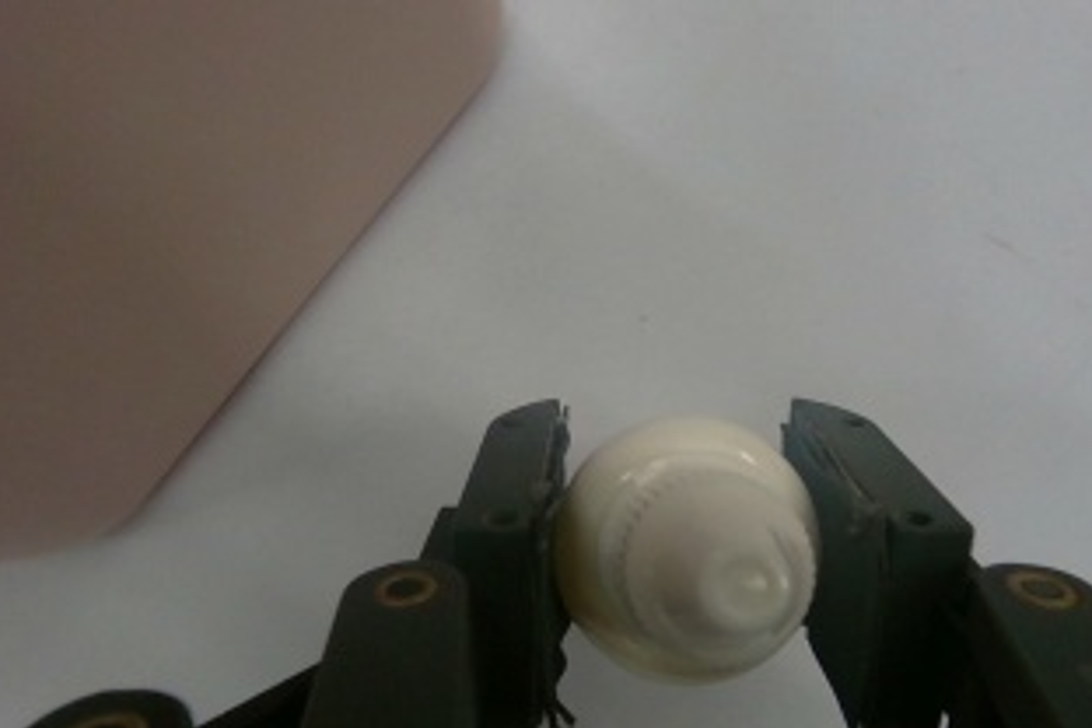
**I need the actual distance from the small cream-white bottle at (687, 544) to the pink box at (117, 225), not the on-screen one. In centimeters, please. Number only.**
8.0

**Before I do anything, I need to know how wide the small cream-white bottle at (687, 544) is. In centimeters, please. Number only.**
2.8

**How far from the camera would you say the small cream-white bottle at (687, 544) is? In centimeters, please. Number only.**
7.8

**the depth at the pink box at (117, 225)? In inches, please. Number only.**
3.7

